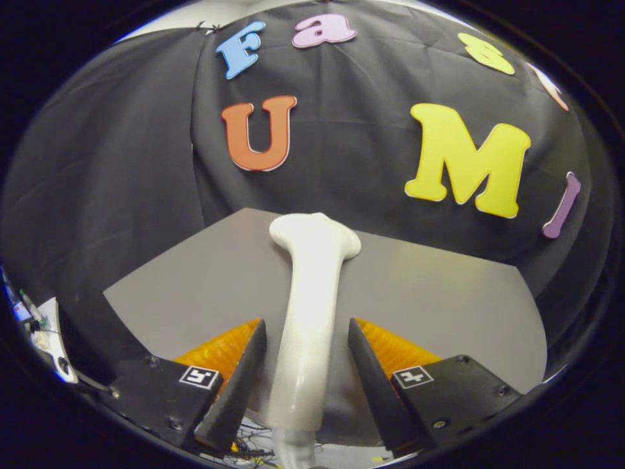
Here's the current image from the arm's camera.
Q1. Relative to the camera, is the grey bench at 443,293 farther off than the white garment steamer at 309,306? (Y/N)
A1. Y

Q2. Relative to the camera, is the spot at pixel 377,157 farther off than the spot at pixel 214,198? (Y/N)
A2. N

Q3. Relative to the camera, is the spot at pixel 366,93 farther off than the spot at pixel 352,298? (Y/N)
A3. Y

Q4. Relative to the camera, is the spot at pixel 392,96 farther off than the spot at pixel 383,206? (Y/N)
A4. N

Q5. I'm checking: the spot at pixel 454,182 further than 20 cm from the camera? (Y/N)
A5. Y

